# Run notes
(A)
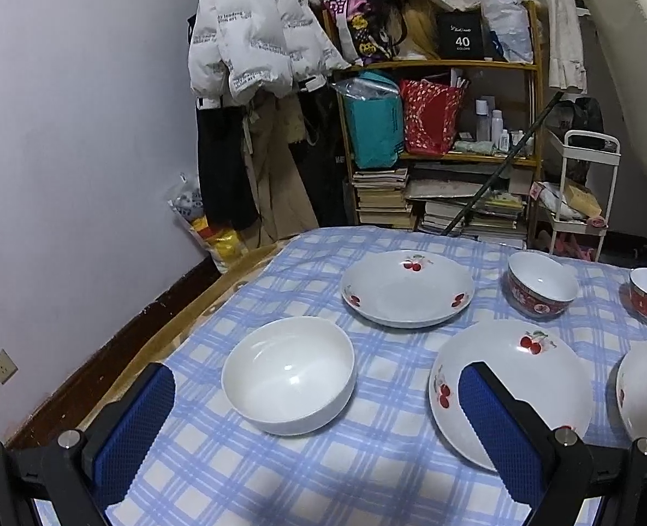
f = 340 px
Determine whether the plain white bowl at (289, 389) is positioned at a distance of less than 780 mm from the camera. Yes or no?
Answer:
Yes
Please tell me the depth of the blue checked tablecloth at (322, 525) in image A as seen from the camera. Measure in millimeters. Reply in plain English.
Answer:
The depth at the blue checked tablecloth at (322, 525) in image A is 228 mm.
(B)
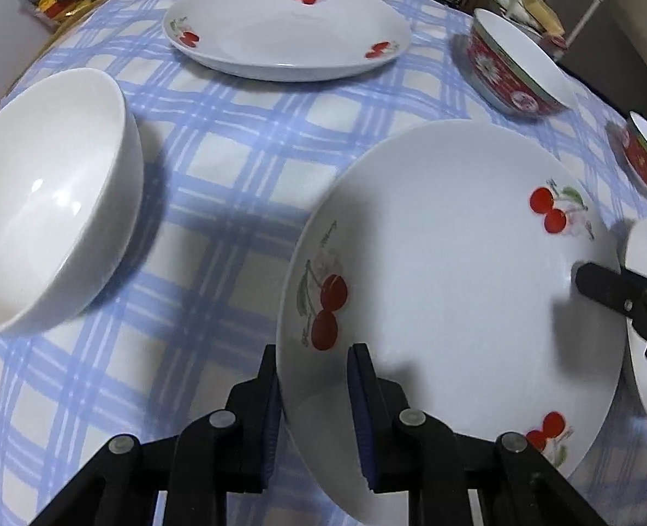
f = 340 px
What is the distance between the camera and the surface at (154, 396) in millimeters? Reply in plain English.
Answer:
The surface at (154, 396) sits 138 mm from the camera.
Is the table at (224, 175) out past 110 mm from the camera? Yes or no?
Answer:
Yes
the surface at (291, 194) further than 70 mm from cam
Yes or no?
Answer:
Yes
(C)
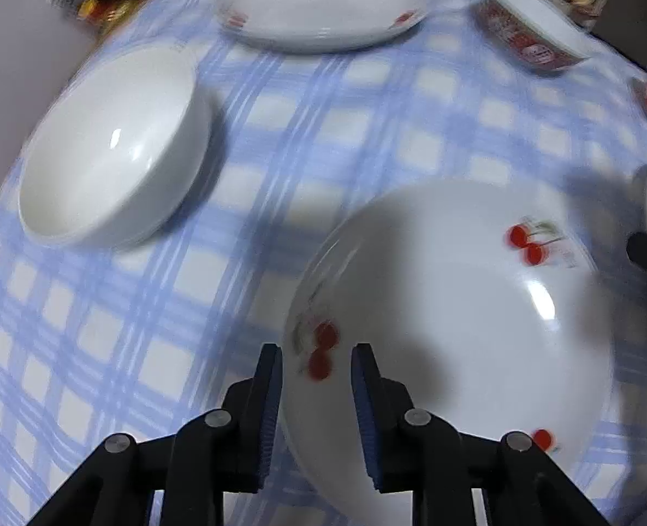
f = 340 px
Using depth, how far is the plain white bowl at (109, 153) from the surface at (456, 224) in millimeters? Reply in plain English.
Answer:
The distance separating the plain white bowl at (109, 153) and the surface at (456, 224) is roughly 241 mm.
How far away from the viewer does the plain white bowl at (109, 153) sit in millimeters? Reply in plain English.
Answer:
From the look of it, the plain white bowl at (109, 153) is 207 mm from the camera.
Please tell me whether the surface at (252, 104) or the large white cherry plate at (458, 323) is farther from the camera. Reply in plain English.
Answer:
Depth comparison of the surface at (252, 104) and the large white cherry plate at (458, 323): the farther is the surface at (252, 104).
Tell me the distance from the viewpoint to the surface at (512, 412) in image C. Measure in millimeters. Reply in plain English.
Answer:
The surface at (512, 412) in image C has a depth from the camera of 143 mm.
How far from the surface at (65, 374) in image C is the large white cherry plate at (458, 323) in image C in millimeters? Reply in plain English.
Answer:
In the real scene, the large white cherry plate at (458, 323) in image C and the surface at (65, 374) in image C are separated by 239 mm, point to point.
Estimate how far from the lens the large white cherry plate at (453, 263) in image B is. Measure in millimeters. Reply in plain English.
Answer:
The camera's distance to the large white cherry plate at (453, 263) in image B comes out to 151 mm.
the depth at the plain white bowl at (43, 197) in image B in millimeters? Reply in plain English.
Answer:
The plain white bowl at (43, 197) in image B is at a depth of 154 mm.
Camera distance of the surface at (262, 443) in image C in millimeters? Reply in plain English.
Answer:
The camera sees the surface at (262, 443) in image C at a depth of 72 mm.
